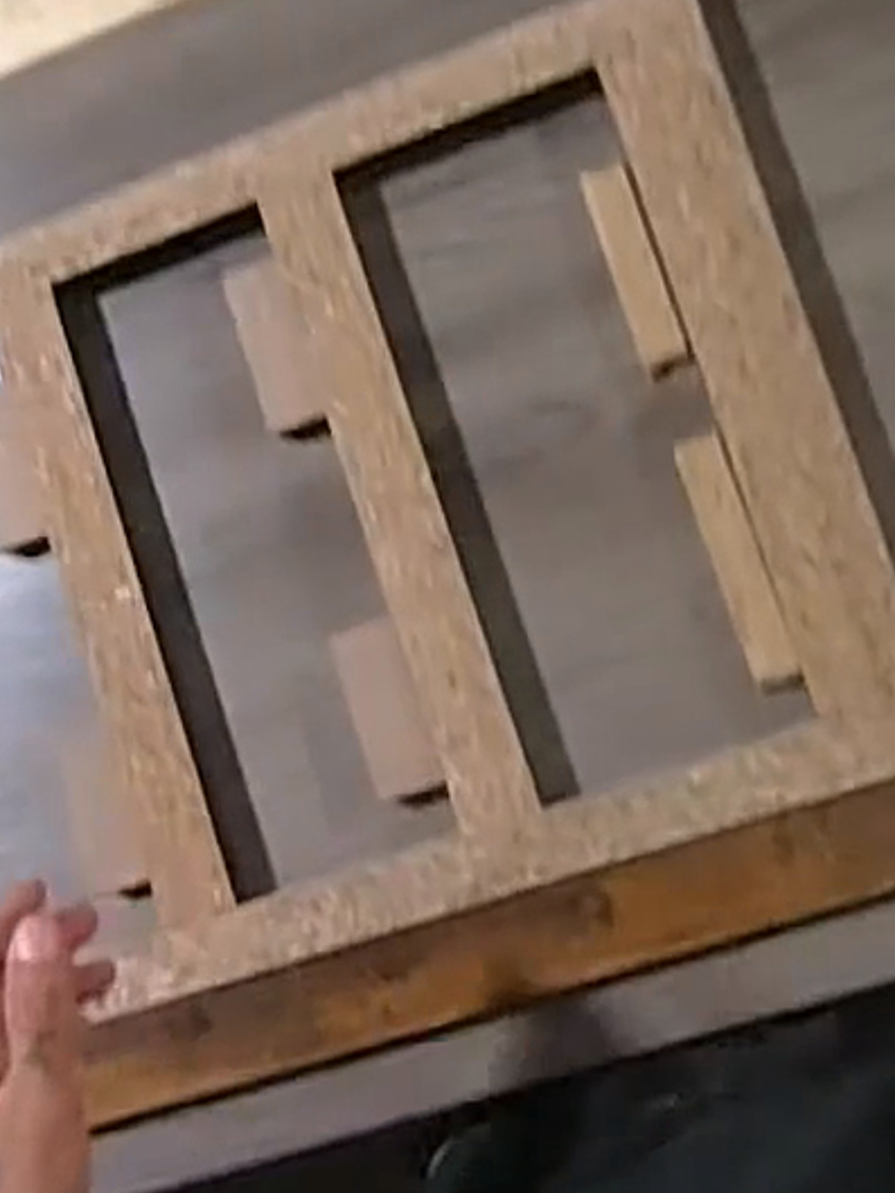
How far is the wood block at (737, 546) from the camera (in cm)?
64.6
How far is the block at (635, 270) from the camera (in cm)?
66.7
